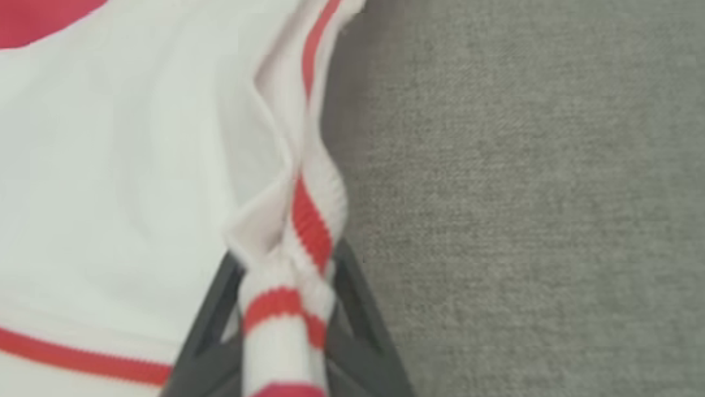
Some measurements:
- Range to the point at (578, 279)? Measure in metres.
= 0.114
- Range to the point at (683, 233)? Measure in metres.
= 0.117
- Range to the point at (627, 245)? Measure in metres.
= 0.117
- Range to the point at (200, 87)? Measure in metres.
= 0.128
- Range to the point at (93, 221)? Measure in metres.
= 0.124
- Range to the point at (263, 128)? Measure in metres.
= 0.117
